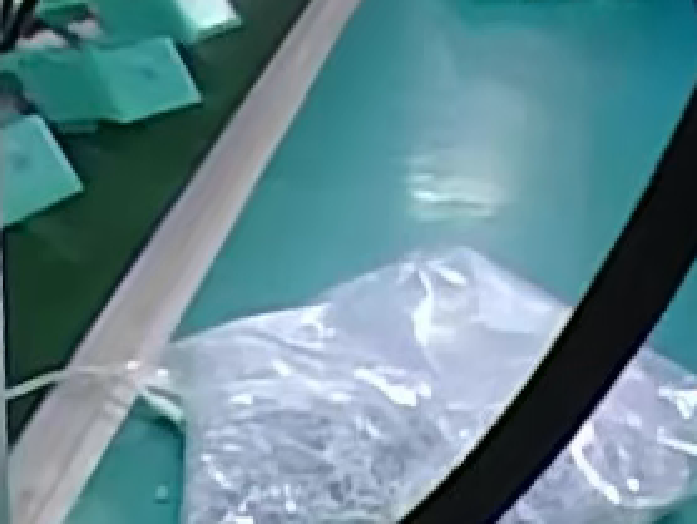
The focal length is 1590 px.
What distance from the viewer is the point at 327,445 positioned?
0.592 metres

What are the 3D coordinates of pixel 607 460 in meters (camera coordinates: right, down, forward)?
(0.097, 0.074, 0.590)

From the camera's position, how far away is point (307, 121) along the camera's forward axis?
1047 millimetres

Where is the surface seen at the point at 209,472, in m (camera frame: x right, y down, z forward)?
(-0.051, 0.077, 0.577)

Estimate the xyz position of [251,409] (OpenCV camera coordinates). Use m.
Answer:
(-0.037, 0.056, 0.601)

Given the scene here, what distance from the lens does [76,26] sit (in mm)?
1207

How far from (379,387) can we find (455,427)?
38 millimetres

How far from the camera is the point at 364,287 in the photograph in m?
0.672

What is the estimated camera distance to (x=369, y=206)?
1160mm

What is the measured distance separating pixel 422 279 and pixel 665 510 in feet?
0.470

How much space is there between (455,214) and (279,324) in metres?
0.735

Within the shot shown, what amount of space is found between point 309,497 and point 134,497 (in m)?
0.073

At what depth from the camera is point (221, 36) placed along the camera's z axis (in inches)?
46.13

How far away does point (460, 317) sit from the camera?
2.126 feet

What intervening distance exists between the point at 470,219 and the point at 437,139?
115 millimetres

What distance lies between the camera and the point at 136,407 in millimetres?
665

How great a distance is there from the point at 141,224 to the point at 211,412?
322mm

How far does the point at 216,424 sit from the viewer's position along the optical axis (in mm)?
599
